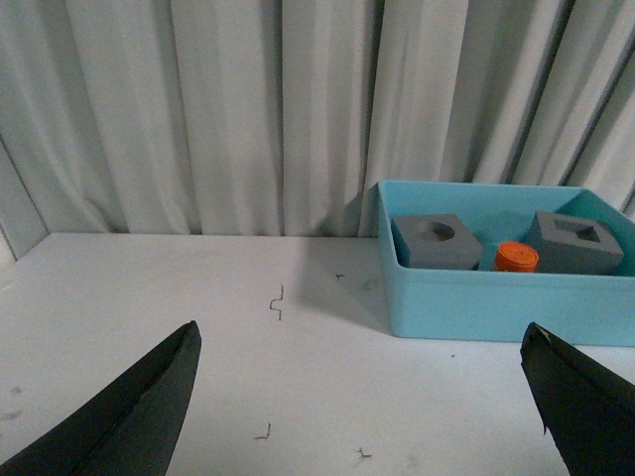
Looking at the image, is the blue box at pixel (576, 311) situated on the gripper's left or right?
Right, as far as I can tell.

Would the blue box remain out ahead of the end effector after it moves 100 mm forward? (Y/N)
Y.

